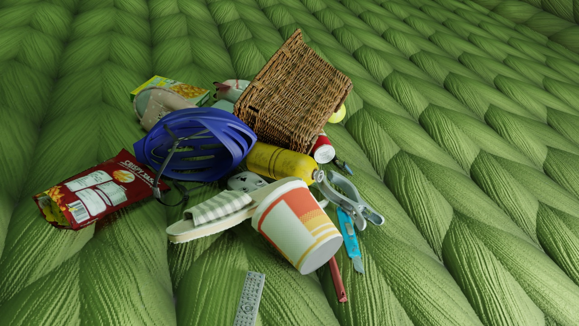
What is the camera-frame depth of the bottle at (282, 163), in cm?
87.7
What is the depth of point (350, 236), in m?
0.797
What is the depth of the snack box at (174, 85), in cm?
111.4
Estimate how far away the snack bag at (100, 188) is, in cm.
76.9
